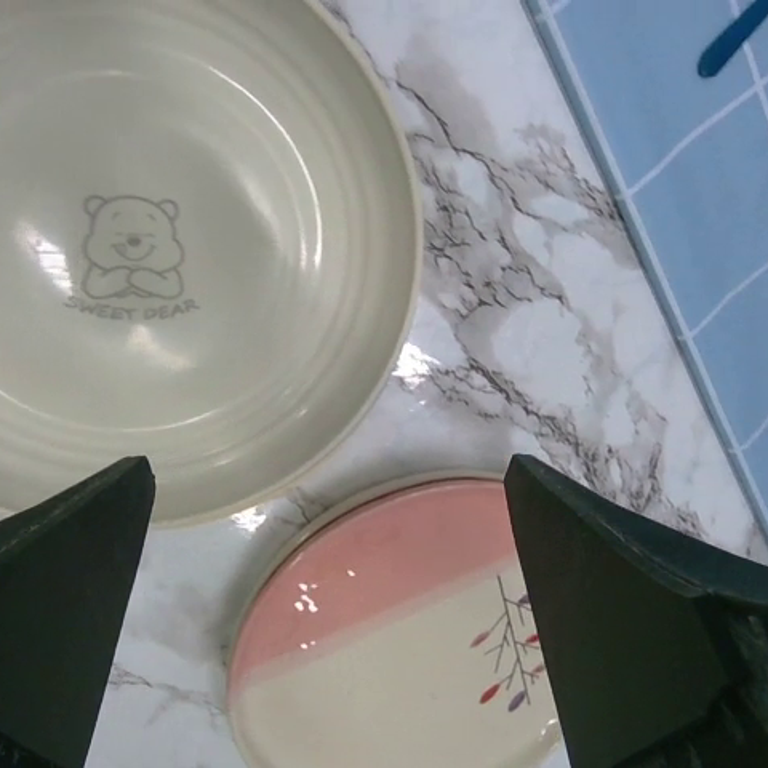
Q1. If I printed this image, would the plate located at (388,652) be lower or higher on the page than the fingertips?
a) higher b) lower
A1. b

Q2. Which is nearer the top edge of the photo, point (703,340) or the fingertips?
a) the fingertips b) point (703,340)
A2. b

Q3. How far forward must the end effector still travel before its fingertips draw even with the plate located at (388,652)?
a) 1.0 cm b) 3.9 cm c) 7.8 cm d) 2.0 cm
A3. d

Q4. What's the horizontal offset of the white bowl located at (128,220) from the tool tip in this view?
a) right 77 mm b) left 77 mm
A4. b

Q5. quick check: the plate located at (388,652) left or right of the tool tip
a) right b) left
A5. a

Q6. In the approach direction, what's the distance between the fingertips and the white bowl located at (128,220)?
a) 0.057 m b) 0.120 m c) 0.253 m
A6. b

